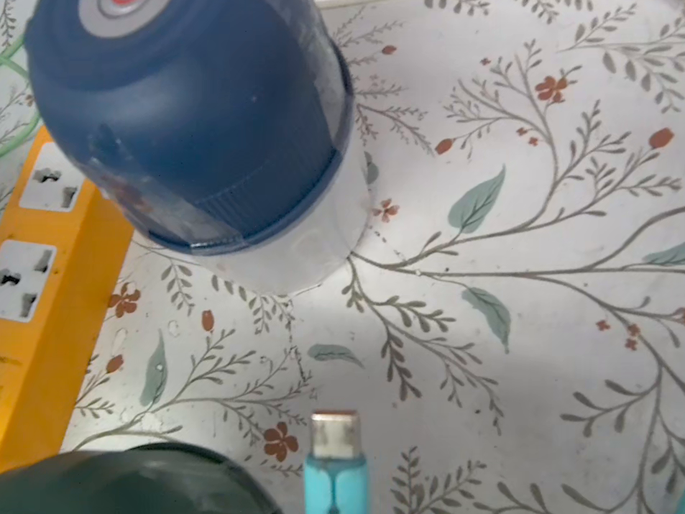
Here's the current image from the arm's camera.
Input: How far into the scene is point [549, 512], counting from the camera (cm)? Return JSON.
Output: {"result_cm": 15.9}
Input: How far into the scene is point [104, 72], counting from the camera (cm)? Return JSON.
Output: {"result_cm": 12.1}
Input: How far into the scene is point [39, 274], counting from the camera (cm)? Return JSON.
Output: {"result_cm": 21.6}
Input: How far into the scene is point [600, 167], counting from the camera (cm)? Return JSON.
Output: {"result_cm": 20.0}
Input: How far into the scene is point [45, 217], counting from the camera (cm)? Return JSON.
Output: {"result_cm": 22.8}
Input: How far into the scene is point [654, 222], counting from the camera (cm)? Return JSON.
Output: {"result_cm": 18.7}
Input: What depth does the camera see point [308, 326] at (cm)? Return JSON.
Output: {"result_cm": 20.7}
